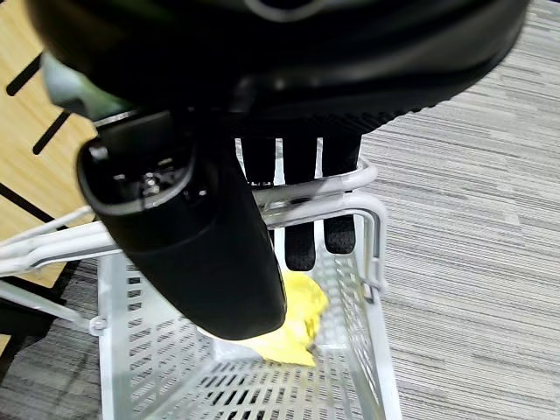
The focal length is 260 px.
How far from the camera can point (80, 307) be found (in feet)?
1.953

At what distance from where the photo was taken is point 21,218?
451 mm

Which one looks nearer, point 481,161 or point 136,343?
point 136,343

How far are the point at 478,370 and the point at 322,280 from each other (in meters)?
0.413

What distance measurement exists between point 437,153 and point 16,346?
1.205m

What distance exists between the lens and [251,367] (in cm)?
38.2

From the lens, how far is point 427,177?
0.807 metres

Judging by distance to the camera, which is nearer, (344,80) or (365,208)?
(344,80)

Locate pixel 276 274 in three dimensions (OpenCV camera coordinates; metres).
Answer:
(-0.001, 0.017, 0.081)

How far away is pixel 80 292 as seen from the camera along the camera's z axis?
61.1 cm

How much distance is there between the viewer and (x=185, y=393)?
1.050 ft

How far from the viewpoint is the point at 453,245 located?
2.283 feet

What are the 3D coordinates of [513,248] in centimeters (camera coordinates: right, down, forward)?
(62.2, 7.7, 69.8)

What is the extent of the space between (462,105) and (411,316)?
831 millimetres

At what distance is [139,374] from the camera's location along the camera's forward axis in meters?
0.278

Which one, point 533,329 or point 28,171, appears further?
point 533,329

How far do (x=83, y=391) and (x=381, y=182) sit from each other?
0.875 m

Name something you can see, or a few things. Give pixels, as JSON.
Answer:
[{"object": "bright yellow vegetable", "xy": [293, 320]}]
